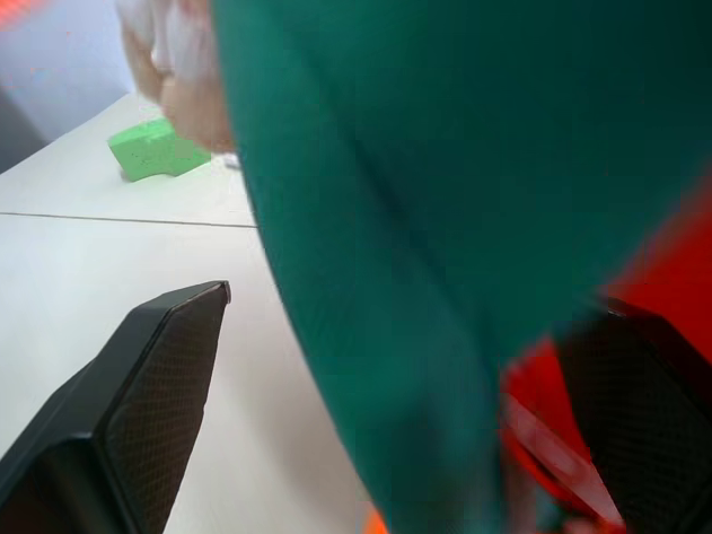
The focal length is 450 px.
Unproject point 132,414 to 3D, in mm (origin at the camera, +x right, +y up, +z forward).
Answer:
(-31, -20, 60)

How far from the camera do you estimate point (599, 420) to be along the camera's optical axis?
0.080m

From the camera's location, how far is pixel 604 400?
7.9 centimetres

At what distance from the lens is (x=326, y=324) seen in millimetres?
73

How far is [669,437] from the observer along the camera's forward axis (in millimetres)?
65

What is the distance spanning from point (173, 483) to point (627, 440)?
0.246 feet

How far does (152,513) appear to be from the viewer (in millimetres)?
65

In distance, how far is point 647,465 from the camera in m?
0.069

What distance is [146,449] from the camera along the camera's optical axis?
0.063 metres

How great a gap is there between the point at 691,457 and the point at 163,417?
76 mm

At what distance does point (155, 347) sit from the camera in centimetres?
6.7

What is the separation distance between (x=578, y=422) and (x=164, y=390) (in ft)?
0.246

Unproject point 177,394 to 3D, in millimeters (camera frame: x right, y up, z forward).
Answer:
(-30, -21, 73)

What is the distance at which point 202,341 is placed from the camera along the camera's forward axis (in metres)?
0.087

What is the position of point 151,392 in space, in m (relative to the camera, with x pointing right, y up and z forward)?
(-0.030, -0.018, 0.065)
